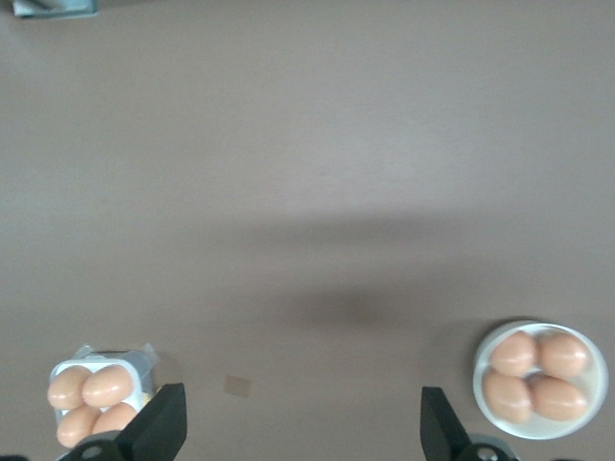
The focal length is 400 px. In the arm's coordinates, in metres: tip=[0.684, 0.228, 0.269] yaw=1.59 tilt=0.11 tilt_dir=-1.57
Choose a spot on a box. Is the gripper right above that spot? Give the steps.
Box: at (126, 357)
Spot straight below the gripper: (347, 276)
Offset right in the image ≈ -0.251 m
Offset up in the image ≈ -0.091 m
Image right, in the arm's axes = (cos(yaw), sin(yaw)) = (cos(1.59), sin(1.59)) = (-0.019, 1.000)
Image up, in the arm's axes = (-sin(yaw), cos(yaw)) = (-1.000, -0.019)
Move = offset right · image right + offset up · image up = -0.251 · (-0.019, 1.000) + (-0.091) · (-1.000, -0.019) = (0.096, -0.249) m
Goal = tip + move = (0.684, 0.228) + (0.096, -0.249) = (0.780, -0.021) m
Distance to move = √(0.096² + (-0.249)²) = 0.267 m
Lined up (within 0.02 m)? 0.267 ≥ 0.02, so no
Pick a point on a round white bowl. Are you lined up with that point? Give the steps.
Round white bowl: at (479, 372)
Spot straight below the gripper: (347, 276)
Offset right in the image ≈ 0.133 m
Offset up in the image ≈ -0.091 m
Image right, in the arm's axes = (cos(yaw), sin(yaw)) = (cos(1.59), sin(1.59)) = (-0.019, 1.000)
Image up, in the arm's axes = (-sin(yaw), cos(yaw)) = (-1.000, -0.019)
Move = offset right · image right + offset up · image up = 0.133 · (-0.019, 1.000) + (-0.091) · (-1.000, -0.019) = (0.088, 0.135) m
Goal = tip + move = (0.684, 0.228) + (0.088, 0.135) = (0.772, 0.363) m
Distance to move = √(0.088² + 0.135²) = 0.161 m
Lined up (within 0.02 m)? 0.161 ≥ 0.02, so no
